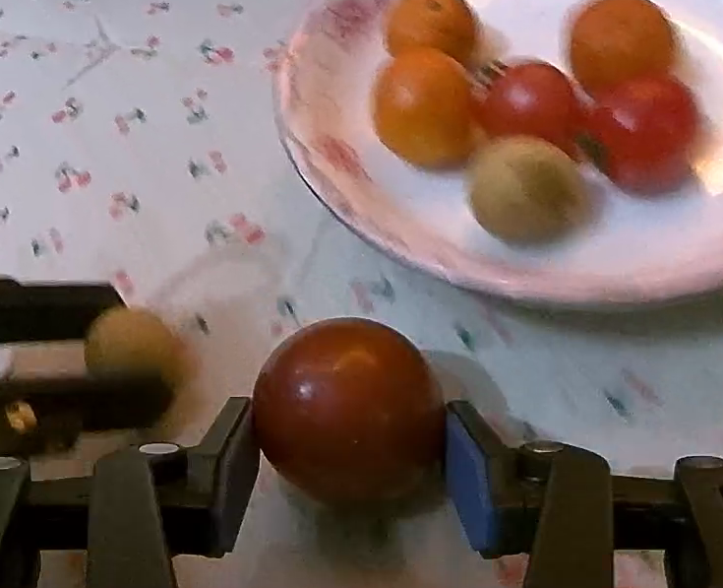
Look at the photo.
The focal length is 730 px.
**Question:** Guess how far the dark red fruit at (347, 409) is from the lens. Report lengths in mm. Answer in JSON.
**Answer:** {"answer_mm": 129}

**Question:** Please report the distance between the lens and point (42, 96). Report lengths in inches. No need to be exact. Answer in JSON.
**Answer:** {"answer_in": 12}

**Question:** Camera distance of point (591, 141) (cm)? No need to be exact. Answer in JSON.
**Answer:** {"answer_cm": 18}

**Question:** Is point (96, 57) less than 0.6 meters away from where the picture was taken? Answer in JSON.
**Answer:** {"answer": true}

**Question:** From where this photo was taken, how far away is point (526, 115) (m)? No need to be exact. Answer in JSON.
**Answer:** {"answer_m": 0.19}

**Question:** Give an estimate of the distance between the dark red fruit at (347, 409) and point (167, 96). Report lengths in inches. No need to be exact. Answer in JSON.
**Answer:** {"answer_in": 7}

